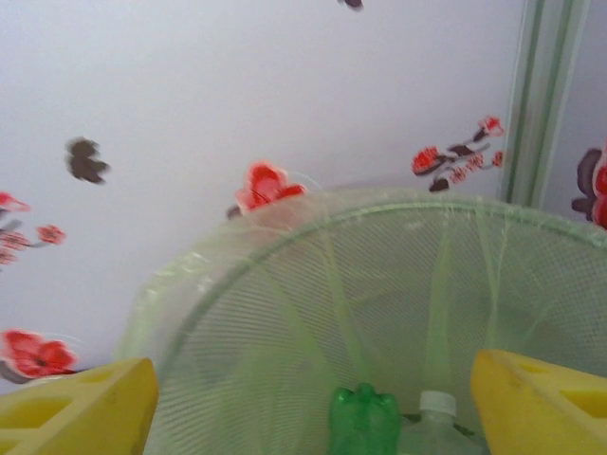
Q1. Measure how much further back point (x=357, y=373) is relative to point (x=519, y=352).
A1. 6.1 cm, approximately.

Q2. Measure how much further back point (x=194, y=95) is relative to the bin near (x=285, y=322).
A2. 4.8 cm, approximately.

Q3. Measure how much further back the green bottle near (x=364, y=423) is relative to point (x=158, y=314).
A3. 9.3 cm, approximately.

